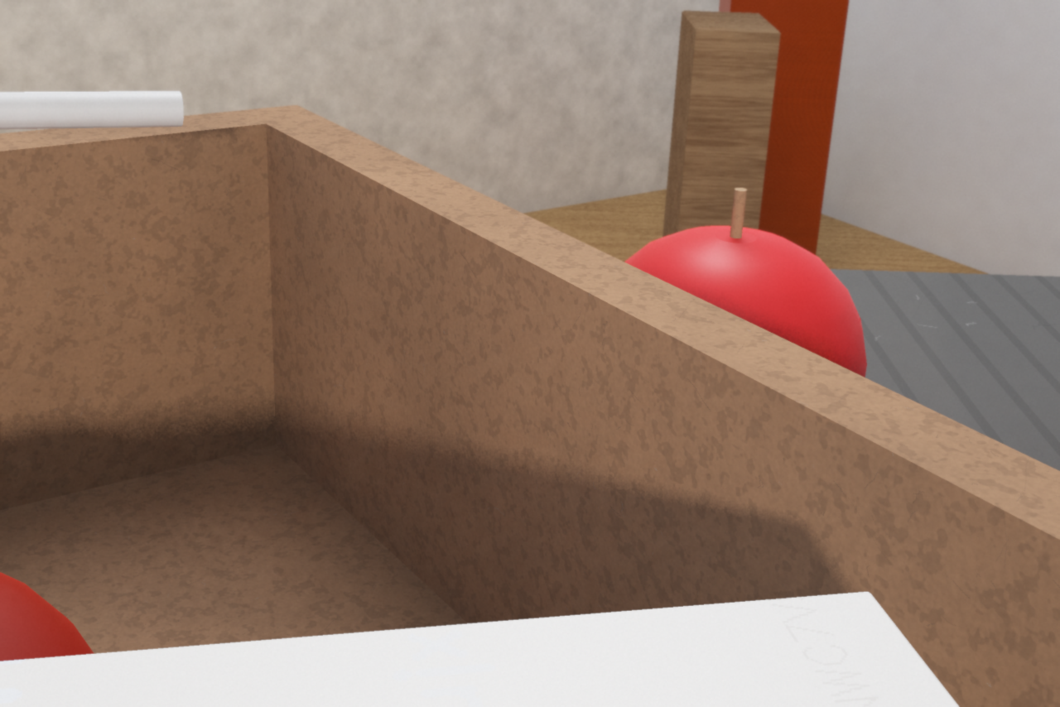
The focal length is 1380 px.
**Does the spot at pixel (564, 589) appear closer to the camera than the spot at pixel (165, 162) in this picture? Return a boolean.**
True

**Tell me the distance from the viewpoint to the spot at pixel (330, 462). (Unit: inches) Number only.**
11.1

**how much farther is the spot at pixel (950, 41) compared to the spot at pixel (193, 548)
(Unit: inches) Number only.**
119.8

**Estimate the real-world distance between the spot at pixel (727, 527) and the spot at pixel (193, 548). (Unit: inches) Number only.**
4.9

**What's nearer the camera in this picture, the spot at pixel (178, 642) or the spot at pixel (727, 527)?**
spot at pixel (727, 527)

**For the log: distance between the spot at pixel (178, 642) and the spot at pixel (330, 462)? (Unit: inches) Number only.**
2.3

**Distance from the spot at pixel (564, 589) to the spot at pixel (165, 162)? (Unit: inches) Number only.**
4.7

